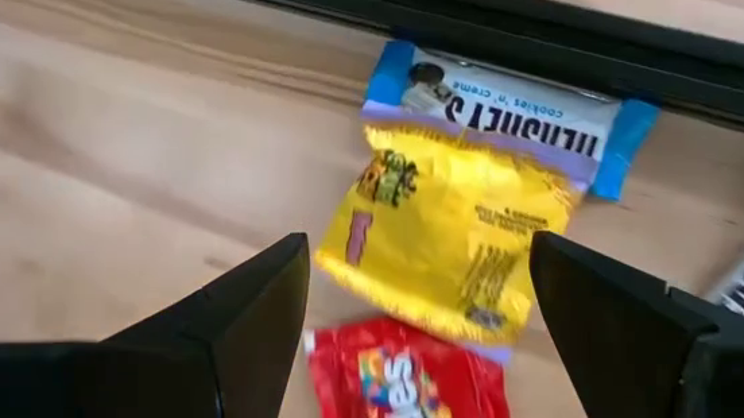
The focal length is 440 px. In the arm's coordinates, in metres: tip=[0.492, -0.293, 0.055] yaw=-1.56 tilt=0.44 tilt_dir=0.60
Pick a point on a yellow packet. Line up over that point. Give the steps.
Yellow packet: pixel (450, 236)
Spot straight below the gripper: (444, 232)
Error right in the image ≈ 0.002 m
Error up in the image ≈ -0.001 m
Image right, in the arm's axes = (cos(yaw), sin(yaw)) = (cos(-1.56), sin(-1.56)) = (0.011, -1.000)
Image up, in the arm's axes = (-sin(yaw), cos(yaw)) = (1.000, 0.011)
Move = error right * image right + error up * image up = 0.002 * (0.011, -1.000) + (-0.001) * (1.000, 0.011) = (-0.001, -0.002) m
Goal = tip + move = (0.492, -0.293) + (-0.001, -0.002) = (0.491, -0.295) m
Distance to move = sqrt((-0.001)^2 + (-0.002)^2) = 0.002 m
Lined up before the move (within 0.02 m)? 0.002 < 0.02, so yes
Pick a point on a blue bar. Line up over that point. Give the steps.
Blue bar: pixel (504, 111)
Spot straight below the gripper: (444, 232)
Error right in the image ≈ 0.019 m
Error up in the image ≈ 0.041 m
Image right, in the arm's axes = (cos(yaw), sin(yaw)) = (cos(-1.56), sin(-1.56)) = (0.011, -1.000)
Image up, in the arm's axes = (-sin(yaw), cos(yaw)) = (1.000, 0.011)
Move = error right * image right + error up * image up = 0.019 * (0.011, -1.000) + 0.041 * (1.000, 0.011) = (0.041, -0.019) m
Goal = tip + move = (0.492, -0.293) + (0.041, -0.019) = (0.533, -0.312) m
Distance to move = sqrt(0.041^2 + (-0.019)^2) = 0.045 m
Lined up before the move (within 0.02 m)? 0.045 >= 0.02, so no
